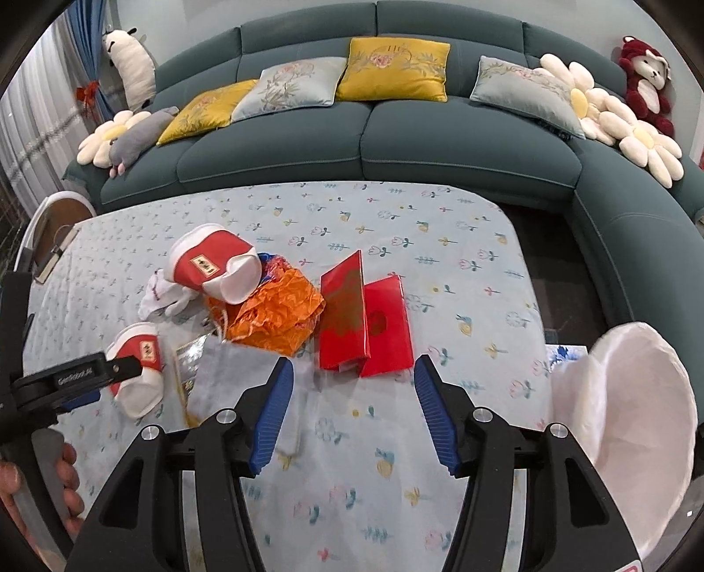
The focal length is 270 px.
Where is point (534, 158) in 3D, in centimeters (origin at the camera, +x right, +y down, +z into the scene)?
(52.0, -39.6, 58.3)

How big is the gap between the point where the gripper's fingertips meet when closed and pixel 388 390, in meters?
0.084

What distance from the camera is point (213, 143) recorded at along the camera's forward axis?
2.512 ft

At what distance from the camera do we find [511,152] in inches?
23.47

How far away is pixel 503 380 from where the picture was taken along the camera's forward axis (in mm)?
191

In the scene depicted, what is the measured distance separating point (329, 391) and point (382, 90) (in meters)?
0.972

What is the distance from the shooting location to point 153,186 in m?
0.819

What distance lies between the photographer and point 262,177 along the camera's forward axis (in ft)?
2.522

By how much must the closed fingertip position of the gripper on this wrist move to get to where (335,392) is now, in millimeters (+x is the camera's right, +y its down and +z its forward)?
(-15, 39, 74)

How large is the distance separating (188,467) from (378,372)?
16.0cm

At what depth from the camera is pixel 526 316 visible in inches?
8.70

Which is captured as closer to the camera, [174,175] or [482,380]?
[482,380]

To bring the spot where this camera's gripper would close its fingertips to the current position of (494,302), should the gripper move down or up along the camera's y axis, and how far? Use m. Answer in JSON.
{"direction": "up", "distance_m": 0.030}

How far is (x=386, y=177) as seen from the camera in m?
0.730

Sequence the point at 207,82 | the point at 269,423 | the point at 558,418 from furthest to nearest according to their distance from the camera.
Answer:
the point at 207,82, the point at 558,418, the point at 269,423

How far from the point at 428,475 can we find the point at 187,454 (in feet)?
0.528

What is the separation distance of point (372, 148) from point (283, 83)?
49.7cm

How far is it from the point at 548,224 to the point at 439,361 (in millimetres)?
1077

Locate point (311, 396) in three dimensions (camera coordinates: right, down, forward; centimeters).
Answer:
(-3.3, 7.9, 20.3)

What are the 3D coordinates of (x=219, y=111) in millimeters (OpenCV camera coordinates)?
(-545, -750, 820)

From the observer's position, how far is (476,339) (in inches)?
8.50

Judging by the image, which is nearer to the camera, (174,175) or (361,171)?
(361,171)

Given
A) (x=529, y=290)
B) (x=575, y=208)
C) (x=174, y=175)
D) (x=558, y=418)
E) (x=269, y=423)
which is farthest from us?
(x=174, y=175)

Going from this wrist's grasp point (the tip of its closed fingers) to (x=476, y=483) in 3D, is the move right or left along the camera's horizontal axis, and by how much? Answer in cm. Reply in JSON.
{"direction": "right", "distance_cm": 3.0}

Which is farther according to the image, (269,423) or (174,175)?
(174,175)

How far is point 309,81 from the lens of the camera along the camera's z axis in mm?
754

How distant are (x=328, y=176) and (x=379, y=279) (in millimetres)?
602
